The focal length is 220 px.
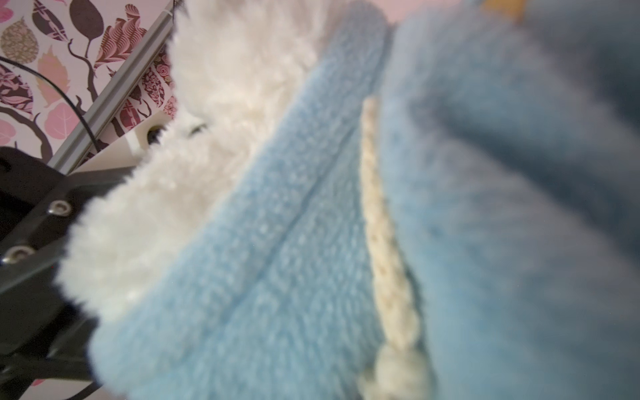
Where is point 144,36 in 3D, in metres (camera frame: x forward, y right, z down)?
(0.492, -0.364, -0.315)

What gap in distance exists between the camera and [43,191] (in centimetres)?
9.9

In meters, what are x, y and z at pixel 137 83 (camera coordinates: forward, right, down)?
(0.496, -0.384, -0.220)

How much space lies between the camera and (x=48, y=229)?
85 millimetres

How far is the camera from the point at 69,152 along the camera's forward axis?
1.378 ft

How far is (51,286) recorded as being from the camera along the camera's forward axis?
0.07 m

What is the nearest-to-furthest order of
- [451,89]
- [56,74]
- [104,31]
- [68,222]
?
[451,89]
[68,222]
[56,74]
[104,31]

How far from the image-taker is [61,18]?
443mm

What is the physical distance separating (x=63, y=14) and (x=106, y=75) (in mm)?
119

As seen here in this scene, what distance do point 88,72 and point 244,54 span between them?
0.63 metres

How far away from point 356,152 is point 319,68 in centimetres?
1.9

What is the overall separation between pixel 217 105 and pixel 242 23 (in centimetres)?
1.9

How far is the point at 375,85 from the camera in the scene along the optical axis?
0.05 metres

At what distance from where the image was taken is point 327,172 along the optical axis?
1.81 inches

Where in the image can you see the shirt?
[311,242]

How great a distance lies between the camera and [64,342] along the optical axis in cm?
7.9

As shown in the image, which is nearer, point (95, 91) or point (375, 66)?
point (375, 66)

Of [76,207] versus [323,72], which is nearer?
[323,72]
